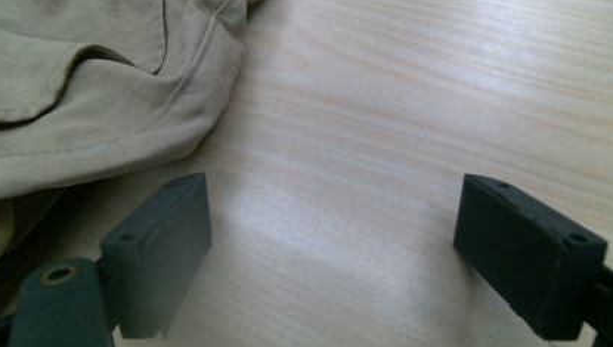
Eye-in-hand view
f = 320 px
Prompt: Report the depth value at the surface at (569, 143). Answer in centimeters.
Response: 13.1 cm

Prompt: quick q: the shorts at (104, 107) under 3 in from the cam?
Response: no

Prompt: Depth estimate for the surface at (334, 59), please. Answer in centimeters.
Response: 15.2 cm

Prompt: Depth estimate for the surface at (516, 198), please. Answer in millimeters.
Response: 75 mm

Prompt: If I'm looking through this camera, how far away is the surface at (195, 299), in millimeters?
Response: 105 mm

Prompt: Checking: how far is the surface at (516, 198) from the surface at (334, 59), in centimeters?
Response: 10.4 cm

